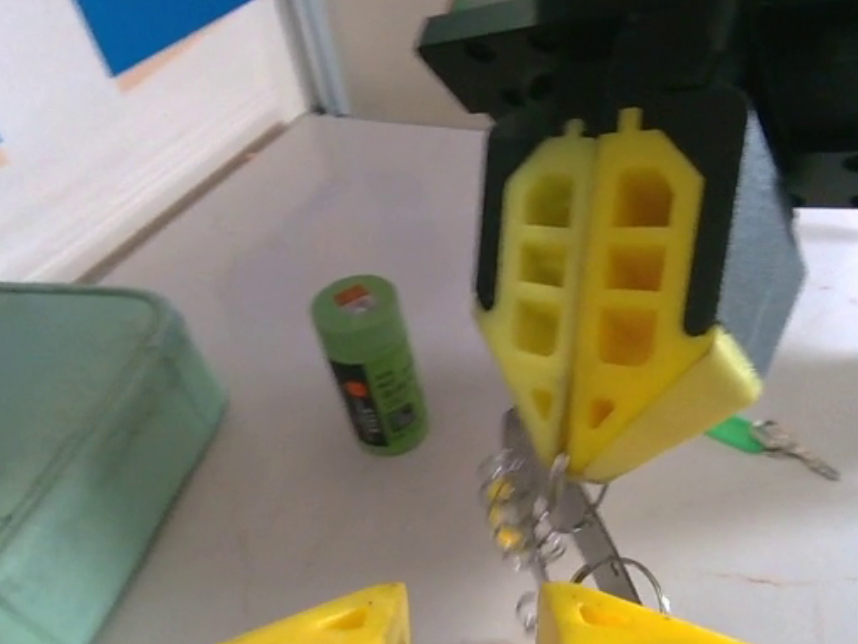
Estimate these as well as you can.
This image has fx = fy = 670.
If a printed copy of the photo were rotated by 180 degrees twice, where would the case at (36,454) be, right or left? left
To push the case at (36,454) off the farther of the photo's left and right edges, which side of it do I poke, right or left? left
